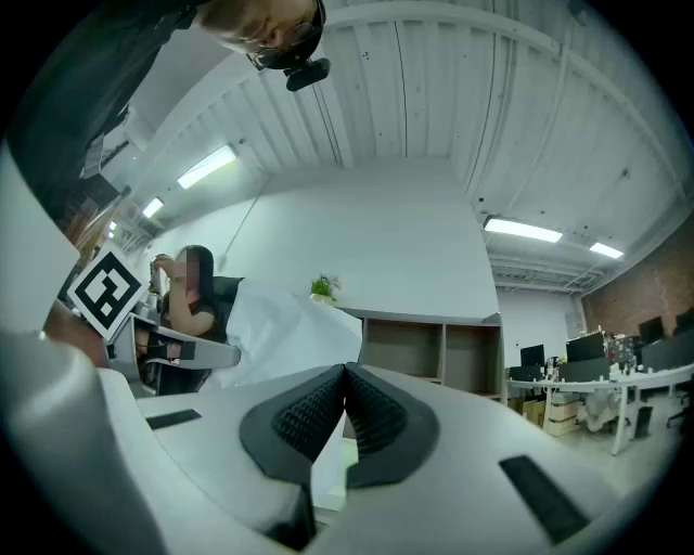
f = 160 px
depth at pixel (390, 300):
791 millimeters
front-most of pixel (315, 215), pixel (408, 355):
pixel (408, 355)
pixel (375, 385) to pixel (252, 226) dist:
1675 millimeters
